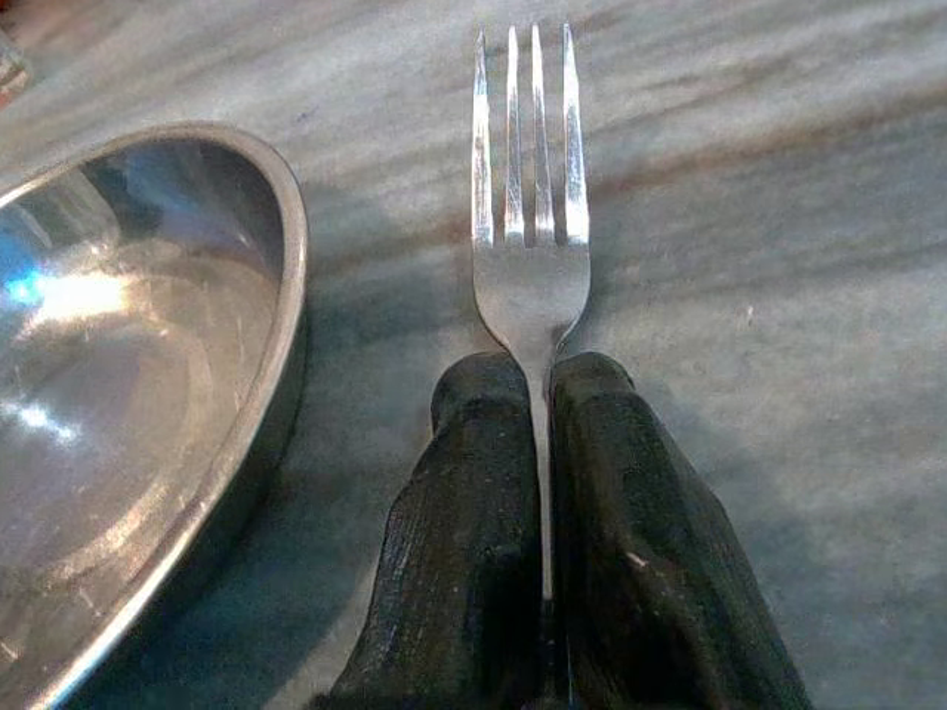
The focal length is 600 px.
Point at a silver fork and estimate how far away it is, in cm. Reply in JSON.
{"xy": [530, 281], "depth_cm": 12.6}
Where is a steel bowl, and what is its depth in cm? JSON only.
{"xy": [153, 252], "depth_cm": 15.9}
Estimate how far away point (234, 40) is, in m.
0.262
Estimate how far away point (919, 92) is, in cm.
12.0
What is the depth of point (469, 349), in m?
0.119
